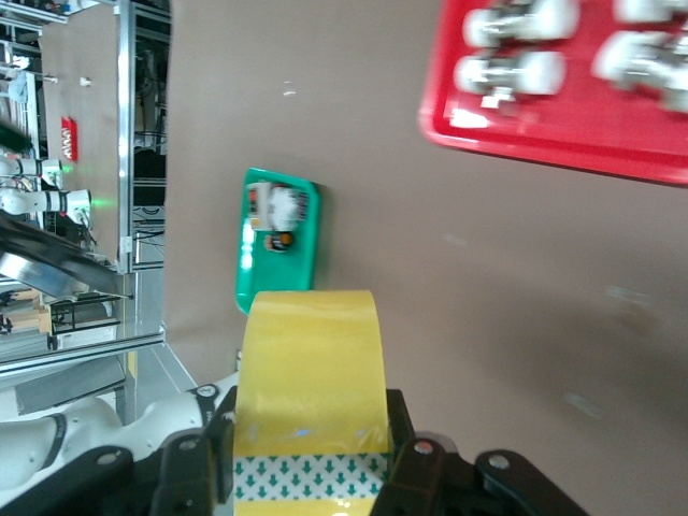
Q1. Order the surface at (103, 168) and the surface at (515, 205) by distance to the camera: which is closest? Answer in a sentence.
A1. Comparing the surface at (103, 168) and the surface at (515, 205), the smaller distance from the camera belongs to the surface at (515, 205).

Q2. I'd like the distance from the camera to the surface at (95, 41). Roughly is fine. Answer in a sentence.
A2. In this image, the depth of the surface at (95, 41) is roughly 2.1 m.

Q3. Of the surface at (178, 264) and the surface at (99, 29), which is a longer way from the camera? Answer in a sentence.
A3. Comparing the surface at (99, 29) and the surface at (178, 264), the more distant object is the surface at (99, 29).

